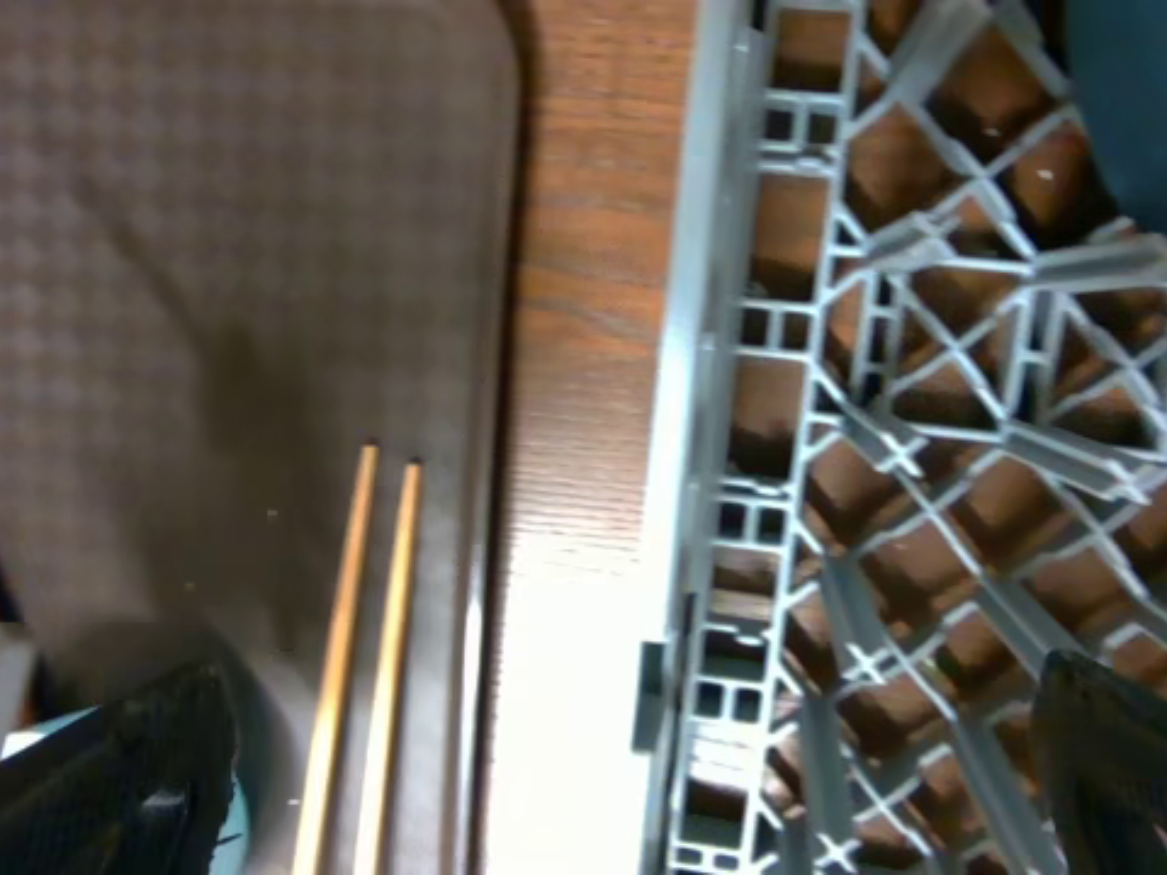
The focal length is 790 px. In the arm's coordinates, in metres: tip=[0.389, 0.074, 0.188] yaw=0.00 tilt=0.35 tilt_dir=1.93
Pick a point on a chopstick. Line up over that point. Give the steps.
Chopstick: pixel (399, 574)
Spot straight below the gripper: (700, 509)
Offset right in the image ≈ -0.121 m
Offset up in the image ≈ -0.042 m
Image right, in the arm's axes = (cos(yaw), sin(yaw)) = (cos(0.00), sin(0.00)) = (1.000, 0.000)
Image up, in the arm's axes = (-sin(yaw), cos(yaw)) = (0.000, 1.000)
Move = offset right × image right + offset up × image up = -0.121 × (1.000, 0.000) + (-0.042) × (0.000, 1.000) = (-0.121, -0.042) m
Goal = tip + move = (0.389, 0.074) + (-0.121, -0.042) = (0.268, 0.032) m
Distance to move = √((-0.121)² + (-0.042)²) = 0.128 m
Lined up already (within 0.02 m)? 0.128 ≥ 0.02, so no
